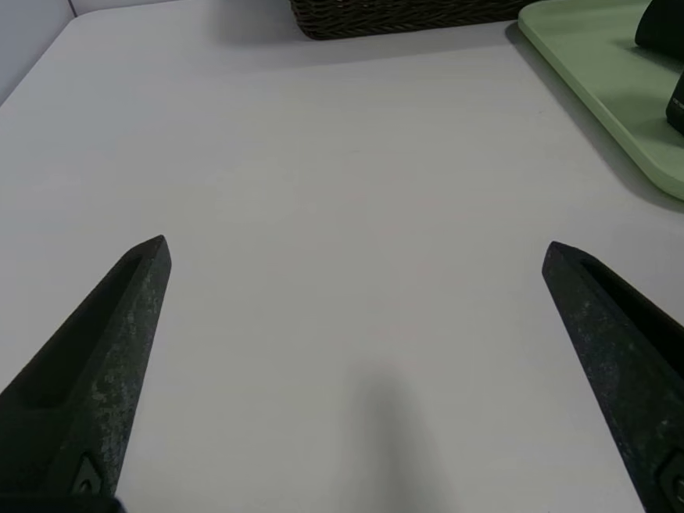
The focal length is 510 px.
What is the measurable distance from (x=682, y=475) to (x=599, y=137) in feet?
0.888

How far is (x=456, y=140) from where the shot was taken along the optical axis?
314 millimetres

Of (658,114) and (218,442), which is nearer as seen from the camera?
(218,442)

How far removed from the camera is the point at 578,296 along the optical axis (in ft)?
0.364

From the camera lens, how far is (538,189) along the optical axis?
275mm

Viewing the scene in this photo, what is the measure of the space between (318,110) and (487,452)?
25.6 centimetres

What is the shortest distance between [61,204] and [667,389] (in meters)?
0.312

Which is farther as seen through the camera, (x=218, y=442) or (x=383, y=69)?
(x=383, y=69)

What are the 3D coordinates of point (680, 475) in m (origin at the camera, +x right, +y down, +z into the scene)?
(0.052, 0.034, 0.079)

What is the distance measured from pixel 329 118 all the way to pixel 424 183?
9.6 centimetres

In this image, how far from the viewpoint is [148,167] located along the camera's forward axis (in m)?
0.317

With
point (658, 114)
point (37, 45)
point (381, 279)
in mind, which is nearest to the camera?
point (381, 279)

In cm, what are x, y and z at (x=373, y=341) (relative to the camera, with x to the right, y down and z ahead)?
(1.3, 3.5, 21.0)

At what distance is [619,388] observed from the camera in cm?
9.6

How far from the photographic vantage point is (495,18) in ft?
1.445

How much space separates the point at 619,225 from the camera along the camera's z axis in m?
0.251

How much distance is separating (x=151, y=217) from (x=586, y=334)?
0.777ft

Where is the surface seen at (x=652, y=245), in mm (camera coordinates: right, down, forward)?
(143, -5, 240)

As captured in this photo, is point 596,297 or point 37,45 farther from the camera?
point 37,45

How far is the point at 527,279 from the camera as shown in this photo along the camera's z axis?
0.752 feet

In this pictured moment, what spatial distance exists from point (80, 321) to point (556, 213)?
0.234 m

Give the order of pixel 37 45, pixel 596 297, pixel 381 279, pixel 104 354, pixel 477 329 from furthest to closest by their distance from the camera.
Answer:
1. pixel 37 45
2. pixel 381 279
3. pixel 477 329
4. pixel 596 297
5. pixel 104 354

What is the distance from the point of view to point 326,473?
0.562 ft
